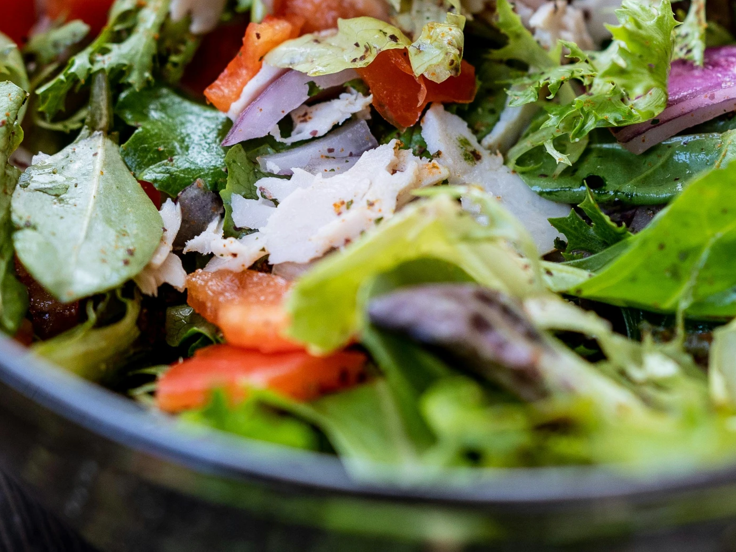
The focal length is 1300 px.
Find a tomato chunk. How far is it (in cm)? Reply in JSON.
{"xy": [255, 376], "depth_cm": 18.5}
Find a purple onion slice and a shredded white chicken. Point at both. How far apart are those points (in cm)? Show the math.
Purple onion slice: at (704, 95), depth ≈ 23.8 cm
Shredded white chicken: at (316, 208), depth ≈ 21.8 cm
Offset across the image ≈ 7.1 cm
Depth offset = 23.8 - 21.8 = 2.0 cm
Total distance = √(offset across the image² + depth offset²) = √(7.1² + 2.0²) = 7.4 cm
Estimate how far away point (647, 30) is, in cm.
22.9
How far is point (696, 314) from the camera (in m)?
0.202
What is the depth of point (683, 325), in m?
0.207
